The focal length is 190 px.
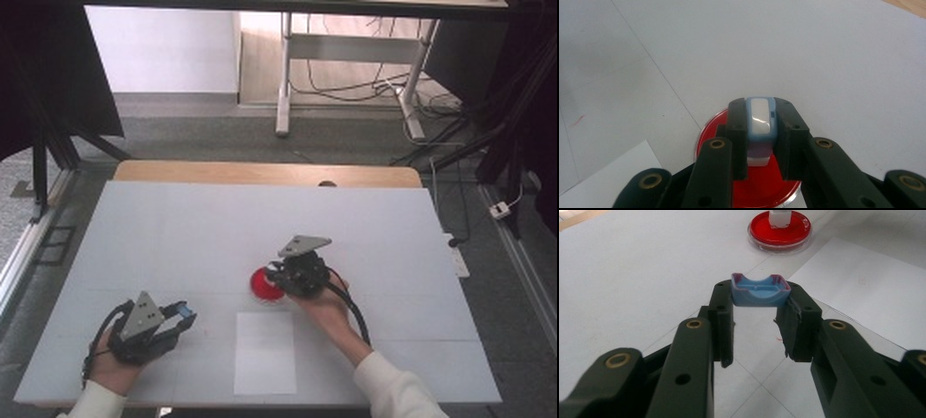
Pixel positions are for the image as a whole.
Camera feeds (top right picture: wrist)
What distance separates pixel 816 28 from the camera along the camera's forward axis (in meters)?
0.226

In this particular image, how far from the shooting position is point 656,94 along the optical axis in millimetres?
177

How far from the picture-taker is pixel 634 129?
0.157 m

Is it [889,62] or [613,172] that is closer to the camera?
[613,172]

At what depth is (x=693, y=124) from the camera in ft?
0.522

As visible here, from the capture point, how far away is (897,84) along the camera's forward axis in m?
0.178

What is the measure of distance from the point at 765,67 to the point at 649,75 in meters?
0.118

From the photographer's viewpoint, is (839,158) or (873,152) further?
(873,152)

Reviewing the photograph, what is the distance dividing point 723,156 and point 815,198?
35 millimetres

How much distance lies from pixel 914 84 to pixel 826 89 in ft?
0.274

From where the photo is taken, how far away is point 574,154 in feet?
0.481

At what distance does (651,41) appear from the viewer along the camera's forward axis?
0.721ft

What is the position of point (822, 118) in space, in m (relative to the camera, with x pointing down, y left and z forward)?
(0.013, -0.068, 0.159)

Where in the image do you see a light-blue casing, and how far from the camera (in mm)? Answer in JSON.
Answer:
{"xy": [761, 118], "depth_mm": 88}

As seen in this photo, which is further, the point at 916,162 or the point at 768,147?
the point at 916,162

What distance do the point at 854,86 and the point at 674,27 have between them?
0.214 m

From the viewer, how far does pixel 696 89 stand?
18.0 cm

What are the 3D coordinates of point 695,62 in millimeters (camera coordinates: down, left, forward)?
(-43, 50, 199)
